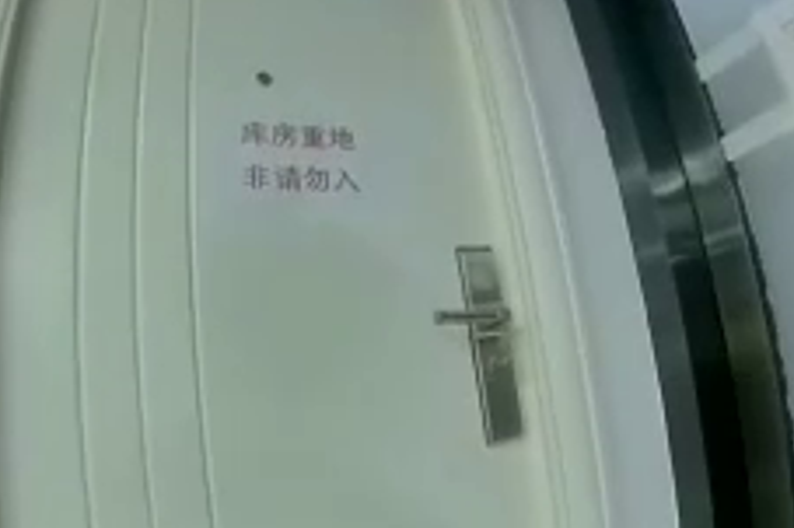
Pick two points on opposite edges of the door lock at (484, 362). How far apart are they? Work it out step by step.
True size ≈ 32.9 cm
Opposite edges: (454, 251), (507, 443)
Size in the image = √((507 - 454)² + (443 - 251)²) = 199 px
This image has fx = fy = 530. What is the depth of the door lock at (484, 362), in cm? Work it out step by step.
Distance from the camera = focal length × true size / size in the image = 530 × 32.9 / 199 = 87.6 cm
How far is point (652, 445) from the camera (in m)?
0.888
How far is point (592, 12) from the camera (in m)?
1.031
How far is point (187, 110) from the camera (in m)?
0.755
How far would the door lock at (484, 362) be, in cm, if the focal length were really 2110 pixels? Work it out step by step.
Distance from the camera = focal length × true size / size in the image = 2110 × 32.9 / 199 = 348.8 cm
